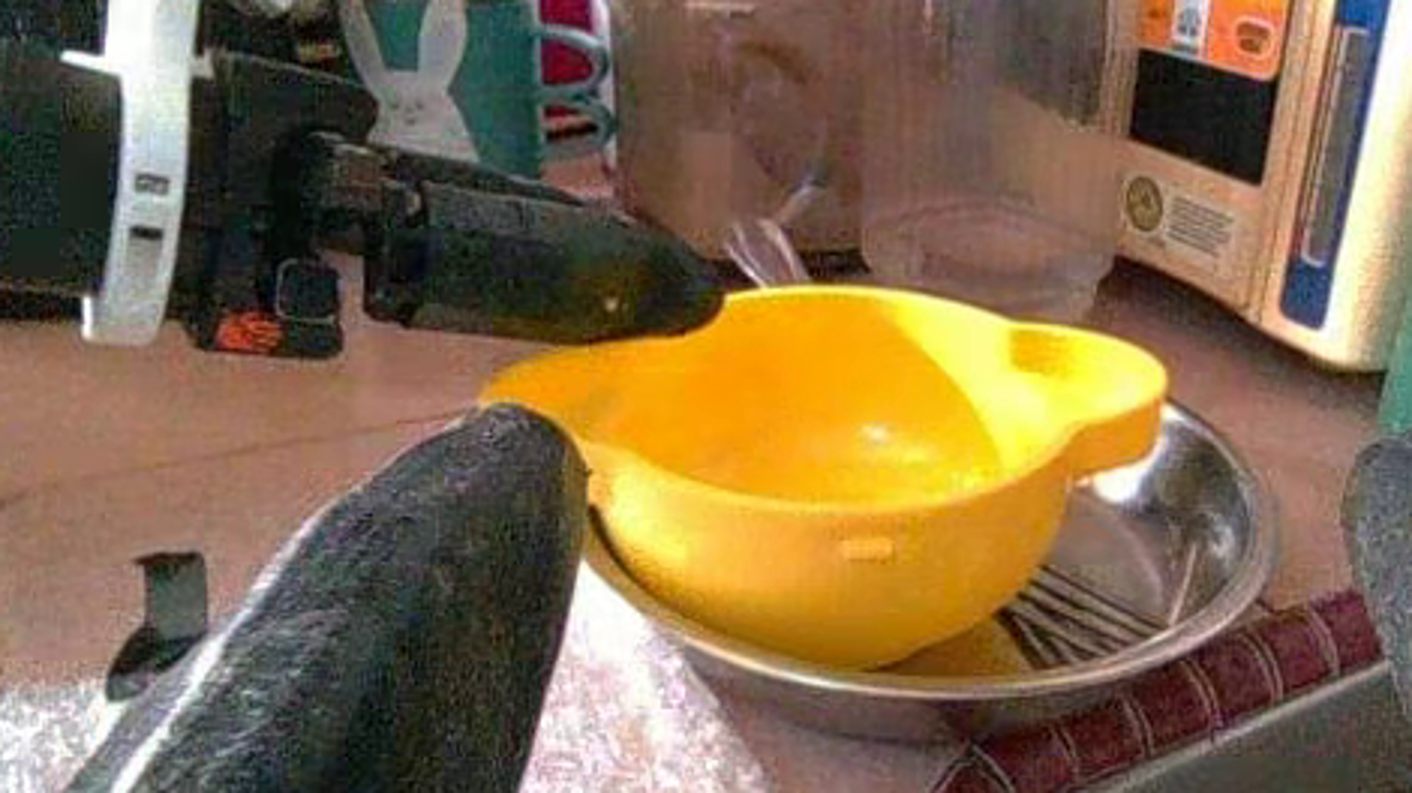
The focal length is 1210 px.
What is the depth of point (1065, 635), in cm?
27.0
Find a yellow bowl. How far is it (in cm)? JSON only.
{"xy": [833, 473], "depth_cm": 29.7}
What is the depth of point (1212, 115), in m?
0.392
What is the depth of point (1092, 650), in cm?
26.6
